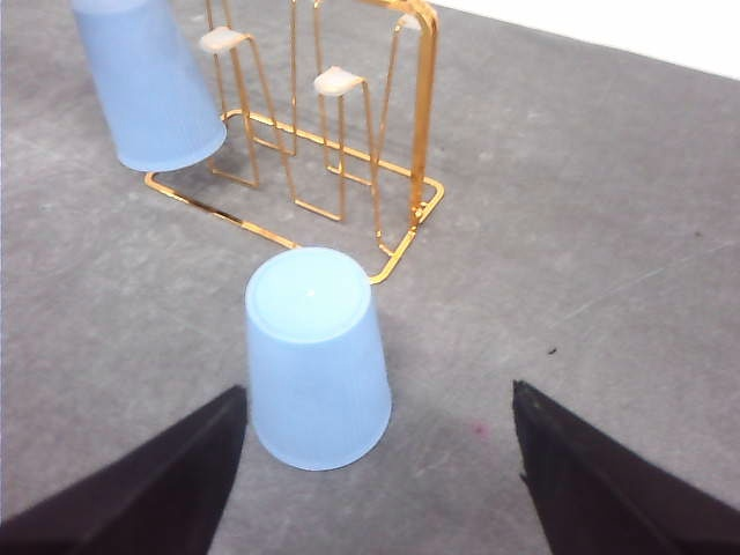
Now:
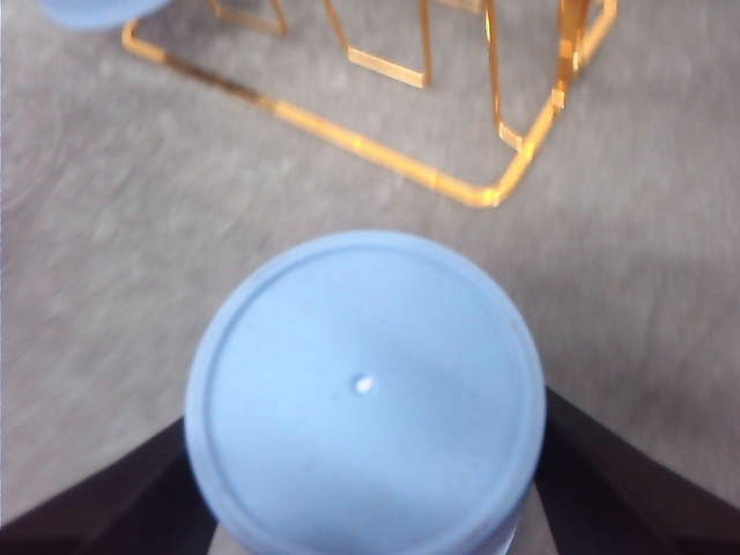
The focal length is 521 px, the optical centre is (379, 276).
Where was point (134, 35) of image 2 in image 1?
[153, 179]
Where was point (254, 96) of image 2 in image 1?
[236, 219]
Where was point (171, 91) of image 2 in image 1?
[179, 213]
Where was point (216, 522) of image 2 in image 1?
on the gripper
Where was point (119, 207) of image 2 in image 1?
[141, 276]
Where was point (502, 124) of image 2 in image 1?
[382, 244]
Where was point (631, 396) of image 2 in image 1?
[445, 378]
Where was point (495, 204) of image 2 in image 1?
[377, 282]
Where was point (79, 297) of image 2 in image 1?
[110, 328]
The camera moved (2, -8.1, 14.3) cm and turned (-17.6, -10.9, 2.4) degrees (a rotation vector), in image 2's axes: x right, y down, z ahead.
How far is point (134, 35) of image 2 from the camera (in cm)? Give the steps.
In image 1: (153, 179)
Lens distortion: small
Without the rotation = (153, 179) rotated by (17.6, 10.9, -2.4) degrees = (239, 18)
Disparity in x = 239 - 134 = 105 px
Pixels from centre = 239 - 379 = -140 px
Depth = (focal length * move right - pixels from centre * move ahead) / disparity = (521 * 2 - (-140) * 14.3) / 105 = (1042 - (-2002)) / 105 = 3044 / 105 = 29.0 cm
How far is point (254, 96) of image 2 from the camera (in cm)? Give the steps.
In image 1: (236, 219)
Lens distortion: small
Without the rotation = (236, 219) rotated by (17.6, 10.9, -2.4) degrees = (326, 55)
Disparity in x = 326 - 254 = 72 px
Pixels from centre = 326 - 379 = -53 px
Depth = (focal length * move right - pixels from centre * move ahead) / disparity = (521 * 2 - (-53) * 14.3) / 72 = (1042 - (-757.9)) / 72 = 1799.9 / 72 = 25.0 cm
